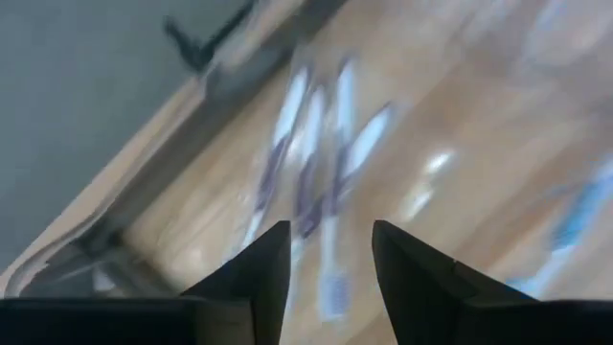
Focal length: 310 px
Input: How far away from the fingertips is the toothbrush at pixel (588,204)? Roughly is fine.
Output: Approximately 0.23 metres.
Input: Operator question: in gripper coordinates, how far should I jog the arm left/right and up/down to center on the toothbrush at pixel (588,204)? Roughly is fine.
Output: 0.20 metres to the right, 0.04 metres down.
